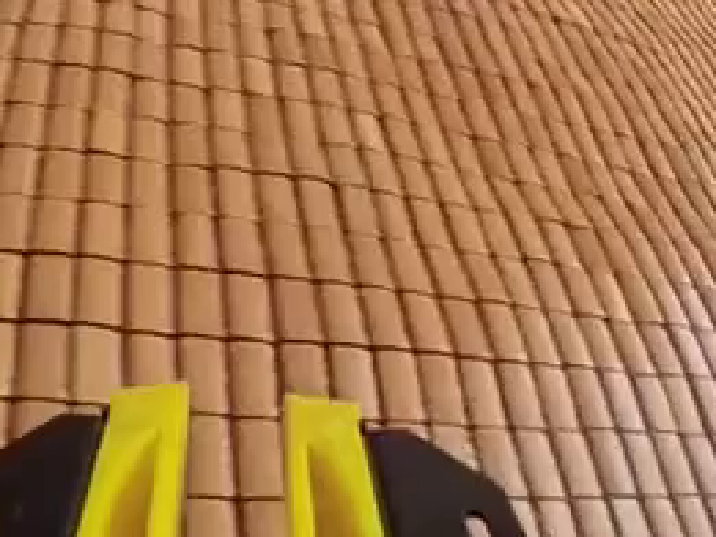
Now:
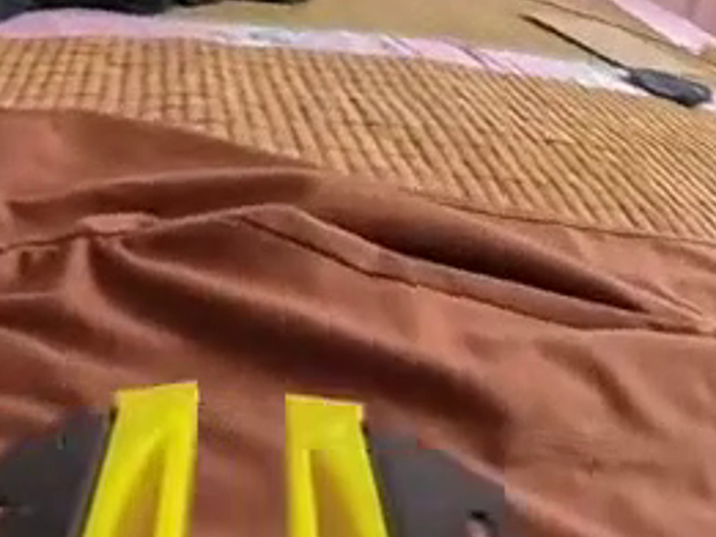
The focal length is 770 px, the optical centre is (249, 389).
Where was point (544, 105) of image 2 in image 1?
out of view
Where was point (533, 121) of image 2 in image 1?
out of view
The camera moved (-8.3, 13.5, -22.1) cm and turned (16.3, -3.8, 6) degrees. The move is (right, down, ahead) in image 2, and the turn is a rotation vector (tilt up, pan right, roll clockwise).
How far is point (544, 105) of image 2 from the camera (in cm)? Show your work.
Match in image 1: out of view, so can't triangulate
Depth by eye ~ 108.3 cm
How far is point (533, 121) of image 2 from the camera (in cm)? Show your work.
Match in image 1: out of view, so can't triangulate
Depth by eye ~ 101.0 cm
